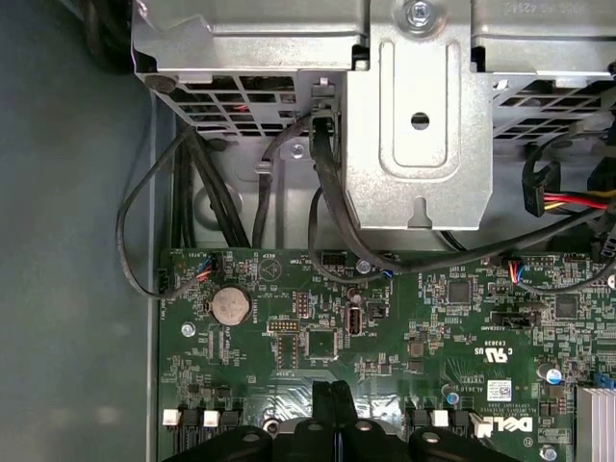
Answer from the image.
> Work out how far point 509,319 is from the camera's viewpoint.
8.0 in
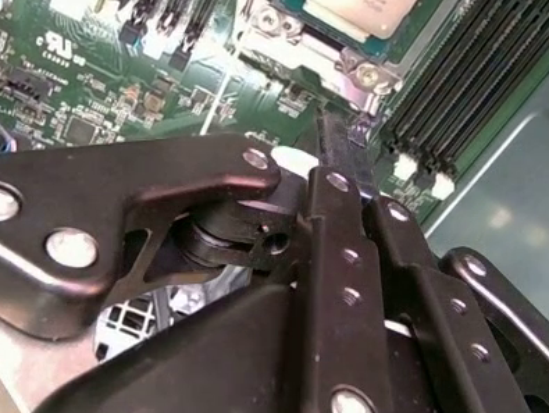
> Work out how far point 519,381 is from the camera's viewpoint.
4.2 in
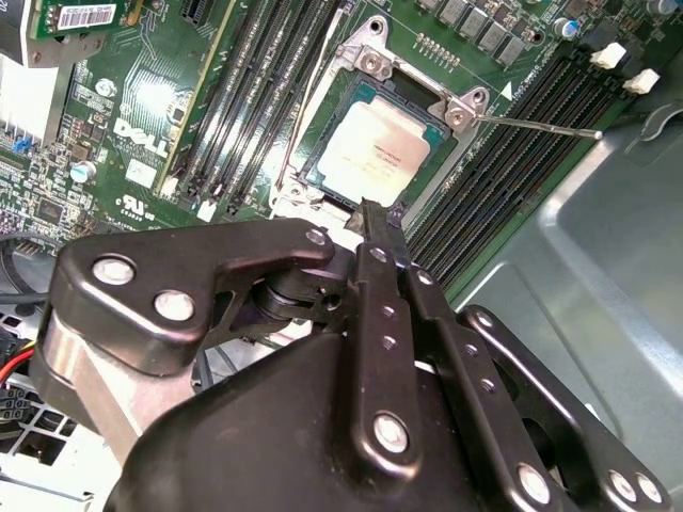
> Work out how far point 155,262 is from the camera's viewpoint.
3.0 in
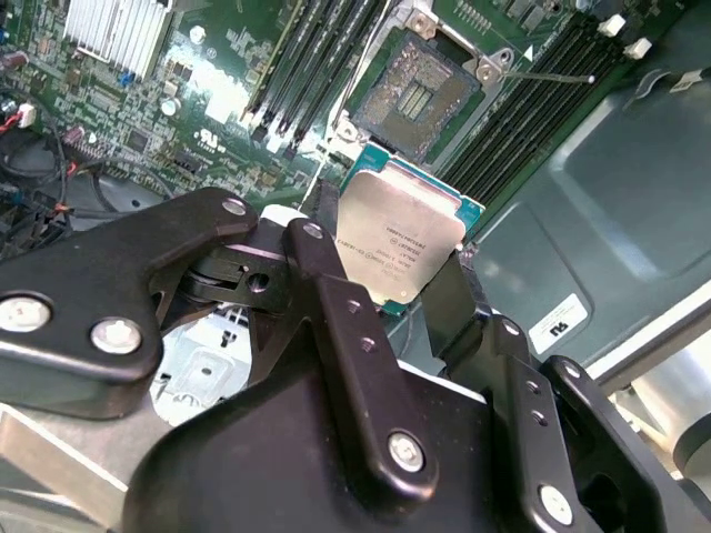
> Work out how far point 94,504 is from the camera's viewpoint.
2.2 in
